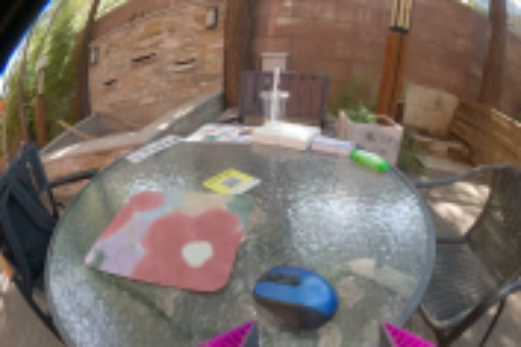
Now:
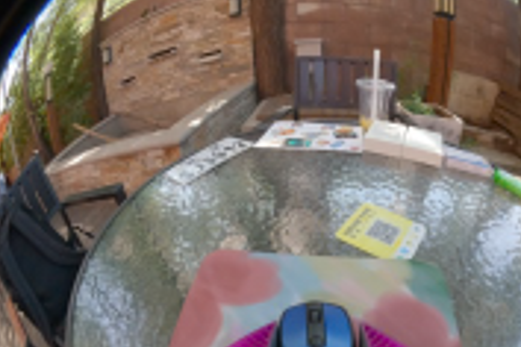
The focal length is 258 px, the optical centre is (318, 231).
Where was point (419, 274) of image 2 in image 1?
[237, 201]
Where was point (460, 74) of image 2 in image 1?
[419, 88]
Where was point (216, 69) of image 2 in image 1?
[189, 77]
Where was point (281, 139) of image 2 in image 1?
[203, 136]
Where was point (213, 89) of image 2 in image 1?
[184, 96]
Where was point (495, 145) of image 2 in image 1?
[449, 155]
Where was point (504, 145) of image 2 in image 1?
[459, 155]
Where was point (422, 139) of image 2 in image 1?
[297, 131]
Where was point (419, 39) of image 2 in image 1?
[381, 54]
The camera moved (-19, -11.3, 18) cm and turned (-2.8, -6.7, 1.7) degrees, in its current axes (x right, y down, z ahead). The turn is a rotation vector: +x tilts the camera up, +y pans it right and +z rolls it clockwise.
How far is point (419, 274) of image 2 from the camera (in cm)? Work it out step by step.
Match in image 1: (237, 201)
Lens distortion: too large to triangulate
Depth by eye ~ 24.8 cm
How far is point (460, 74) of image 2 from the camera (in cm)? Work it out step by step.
Match in image 1: (419, 88)
Lens distortion: too large to triangulate
Depth by eye ~ 244.4 cm
